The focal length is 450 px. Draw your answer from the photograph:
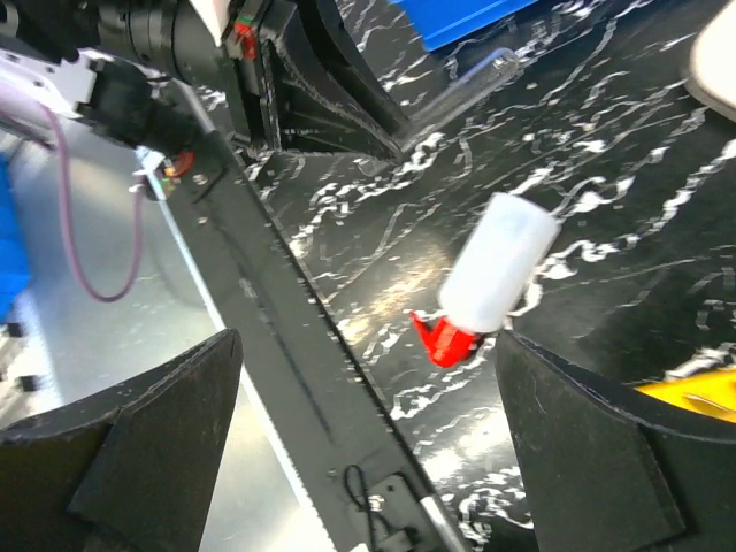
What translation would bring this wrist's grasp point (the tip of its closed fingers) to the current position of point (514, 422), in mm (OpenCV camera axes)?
(42, 21, -22)

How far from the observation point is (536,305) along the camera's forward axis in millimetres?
381

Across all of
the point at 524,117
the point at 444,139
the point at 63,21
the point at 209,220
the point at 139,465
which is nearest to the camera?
the point at 139,465

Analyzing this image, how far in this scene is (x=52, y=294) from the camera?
73.3 centimetres

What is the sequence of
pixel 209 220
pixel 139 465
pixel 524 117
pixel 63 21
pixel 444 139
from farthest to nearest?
1. pixel 209 220
2. pixel 444 139
3. pixel 524 117
4. pixel 63 21
5. pixel 139 465

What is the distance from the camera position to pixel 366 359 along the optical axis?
17.73 inches

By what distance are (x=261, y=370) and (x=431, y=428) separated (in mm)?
206

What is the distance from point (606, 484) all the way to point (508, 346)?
0.057 meters

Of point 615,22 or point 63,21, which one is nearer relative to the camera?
point 63,21

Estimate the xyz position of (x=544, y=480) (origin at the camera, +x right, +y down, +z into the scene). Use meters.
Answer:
(0.041, 0.048, 0.107)

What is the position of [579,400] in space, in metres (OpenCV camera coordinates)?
(0.041, 0.024, 0.088)

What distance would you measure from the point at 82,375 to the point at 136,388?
2.296ft

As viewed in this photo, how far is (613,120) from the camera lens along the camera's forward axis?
371mm

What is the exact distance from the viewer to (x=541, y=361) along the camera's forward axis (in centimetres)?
10.9

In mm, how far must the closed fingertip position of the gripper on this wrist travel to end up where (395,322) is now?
293

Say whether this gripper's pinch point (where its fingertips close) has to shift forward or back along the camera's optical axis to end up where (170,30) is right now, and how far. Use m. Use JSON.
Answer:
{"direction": "forward", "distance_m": 0.086}

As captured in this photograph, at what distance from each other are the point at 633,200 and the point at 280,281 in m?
0.355

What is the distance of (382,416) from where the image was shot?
433 mm

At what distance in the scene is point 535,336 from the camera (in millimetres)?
378

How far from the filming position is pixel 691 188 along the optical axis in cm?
33.8

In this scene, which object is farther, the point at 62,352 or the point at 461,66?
the point at 62,352

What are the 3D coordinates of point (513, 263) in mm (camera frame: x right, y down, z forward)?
(108, -13, 345)

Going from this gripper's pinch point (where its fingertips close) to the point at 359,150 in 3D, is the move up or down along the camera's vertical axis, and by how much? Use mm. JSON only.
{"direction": "up", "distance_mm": 104}

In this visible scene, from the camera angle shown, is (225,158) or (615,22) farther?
(225,158)

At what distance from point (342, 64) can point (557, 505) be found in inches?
9.73

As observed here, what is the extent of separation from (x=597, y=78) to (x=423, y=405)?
1.063ft

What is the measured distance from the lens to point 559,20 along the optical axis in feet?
1.318
